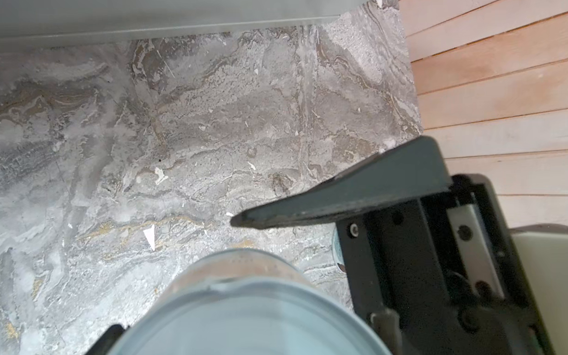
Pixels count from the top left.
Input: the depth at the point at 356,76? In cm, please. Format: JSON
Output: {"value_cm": 47.5}
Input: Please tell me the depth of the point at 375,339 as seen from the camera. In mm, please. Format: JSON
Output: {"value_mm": 77}
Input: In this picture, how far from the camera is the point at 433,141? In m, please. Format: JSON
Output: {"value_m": 0.125}
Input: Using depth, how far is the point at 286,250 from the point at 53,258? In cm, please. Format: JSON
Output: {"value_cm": 23.0}
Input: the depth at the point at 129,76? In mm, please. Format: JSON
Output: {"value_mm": 241}
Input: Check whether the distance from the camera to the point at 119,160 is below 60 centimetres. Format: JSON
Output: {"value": true}
